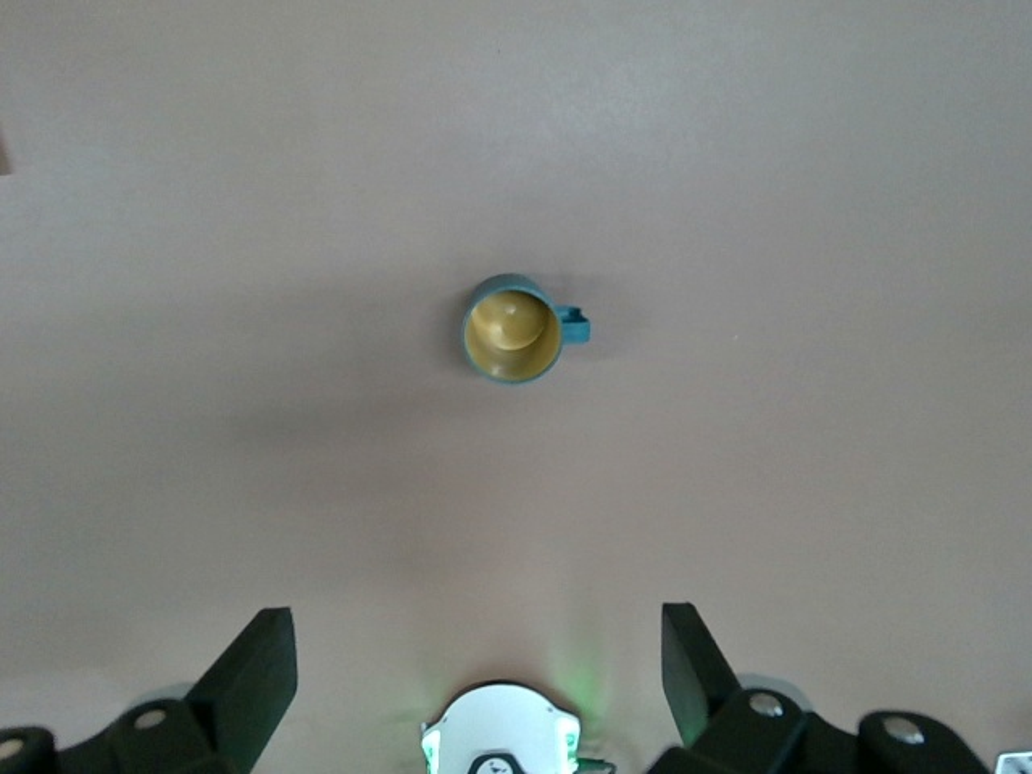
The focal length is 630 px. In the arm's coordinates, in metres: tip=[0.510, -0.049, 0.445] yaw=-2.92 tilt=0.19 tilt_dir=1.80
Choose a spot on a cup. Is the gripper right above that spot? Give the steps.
Cup: pixel (518, 331)
Spot straight below the gripper: (501, 312)
Gap right in the picture: about 0.015 m
Gap up in the picture: about -0.019 m
Picture right, in the arm's axes = (cos(yaw), sin(yaw)) = (cos(-2.92), sin(-2.92)) = (-0.976, -0.220)
Picture up, in the arm's axes = (-sin(yaw), cos(yaw)) = (0.220, -0.976)
Move = gap right * picture right + gap up * picture up = 0.015 * (-0.976, -0.220) + (-0.019) * (0.220, -0.976) = (-0.019, 0.015) m
New position = tip + move = (0.510, -0.049) + (-0.019, 0.015) = (0.491, -0.034) m
Distance to move = sqrt((-0.019)^2 + 0.015^2) = 0.024 m
Lined up (within 0.02 m)? 0.024 >= 0.02, so no
